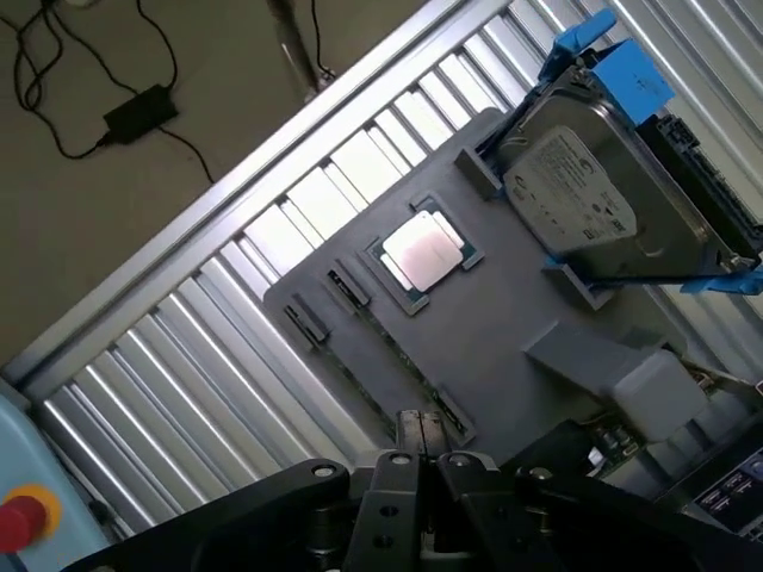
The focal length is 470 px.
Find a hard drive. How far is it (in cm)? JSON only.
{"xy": [626, 201], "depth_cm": 19.5}
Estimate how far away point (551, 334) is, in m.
0.312
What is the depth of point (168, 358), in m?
0.333
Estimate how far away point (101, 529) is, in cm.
30.6
